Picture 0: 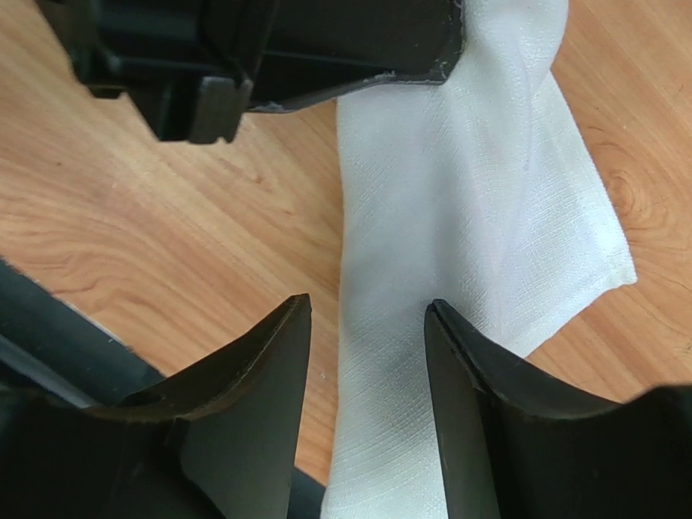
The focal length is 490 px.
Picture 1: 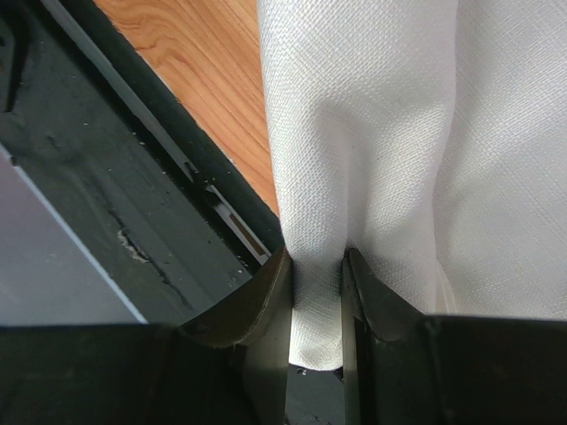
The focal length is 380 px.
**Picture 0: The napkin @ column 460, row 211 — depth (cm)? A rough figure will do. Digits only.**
17

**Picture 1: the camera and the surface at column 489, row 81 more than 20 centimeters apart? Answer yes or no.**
No.

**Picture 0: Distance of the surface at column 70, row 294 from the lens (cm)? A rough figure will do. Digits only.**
18

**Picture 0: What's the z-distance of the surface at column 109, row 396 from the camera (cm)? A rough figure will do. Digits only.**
20

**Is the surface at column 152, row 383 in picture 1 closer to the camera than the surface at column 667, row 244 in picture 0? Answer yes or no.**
Yes.

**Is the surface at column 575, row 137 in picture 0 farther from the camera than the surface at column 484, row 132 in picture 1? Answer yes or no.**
Yes.

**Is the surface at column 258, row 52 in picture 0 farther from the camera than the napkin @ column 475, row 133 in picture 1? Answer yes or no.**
No.

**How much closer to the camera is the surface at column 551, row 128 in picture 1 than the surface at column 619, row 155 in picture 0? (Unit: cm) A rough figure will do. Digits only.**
7

